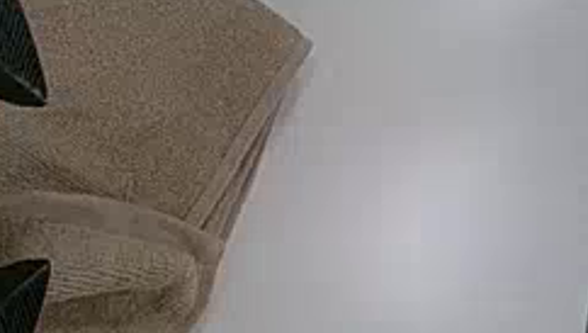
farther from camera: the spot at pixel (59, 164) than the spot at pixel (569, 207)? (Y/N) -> N.
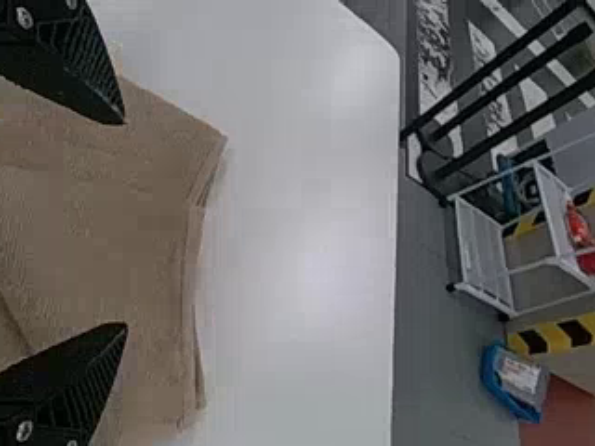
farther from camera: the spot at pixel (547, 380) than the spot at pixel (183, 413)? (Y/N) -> Y.
